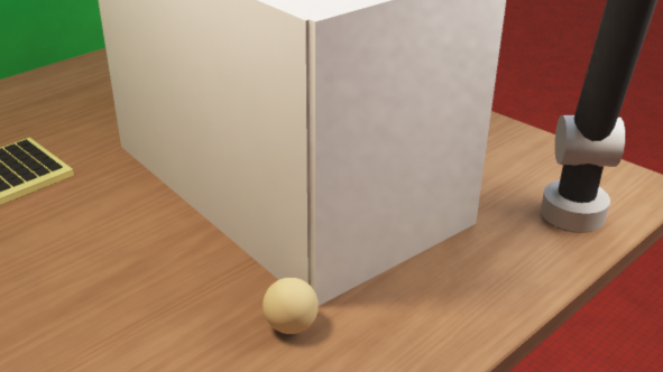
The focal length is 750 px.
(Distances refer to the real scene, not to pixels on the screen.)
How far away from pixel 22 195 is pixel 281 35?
1.641 ft

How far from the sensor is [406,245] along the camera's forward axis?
2.854 feet

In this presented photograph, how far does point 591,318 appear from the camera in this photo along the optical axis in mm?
1899

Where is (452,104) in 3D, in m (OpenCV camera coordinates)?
(0.129, -0.087, 0.814)

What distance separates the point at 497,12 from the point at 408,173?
0.190 meters

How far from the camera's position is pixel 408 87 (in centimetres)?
75.6

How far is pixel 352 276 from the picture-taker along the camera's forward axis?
82.8 cm

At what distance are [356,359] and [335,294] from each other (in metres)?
0.096

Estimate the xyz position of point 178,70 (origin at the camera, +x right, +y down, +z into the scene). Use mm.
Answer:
(-178, -135, 868)

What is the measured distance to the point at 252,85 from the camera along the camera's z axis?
2.457 feet

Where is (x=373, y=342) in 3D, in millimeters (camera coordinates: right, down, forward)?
(42, 158, 765)

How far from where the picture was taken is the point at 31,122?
117.2 centimetres

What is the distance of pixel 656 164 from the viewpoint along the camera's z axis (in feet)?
8.367

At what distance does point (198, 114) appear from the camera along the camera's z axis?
868mm

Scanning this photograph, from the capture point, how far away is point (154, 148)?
39.66 inches
